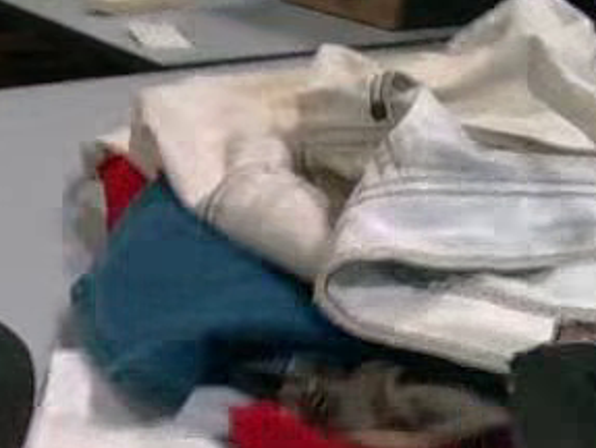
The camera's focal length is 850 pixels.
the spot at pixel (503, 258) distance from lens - 28.6 centimetres.
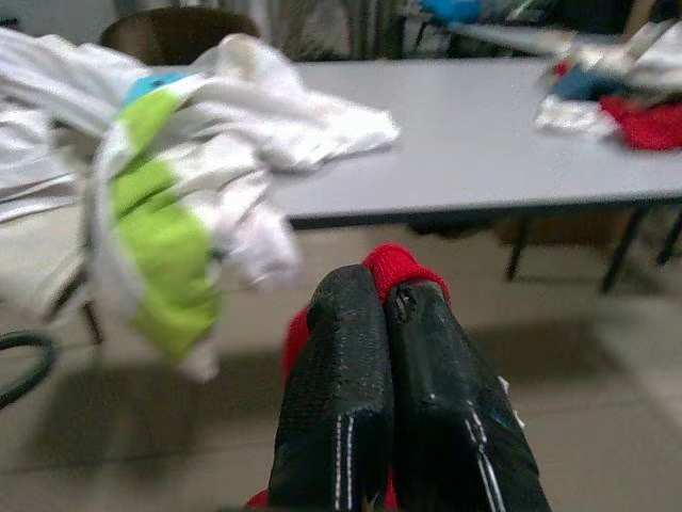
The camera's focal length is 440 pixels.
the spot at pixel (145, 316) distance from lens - 28.2 centimetres.
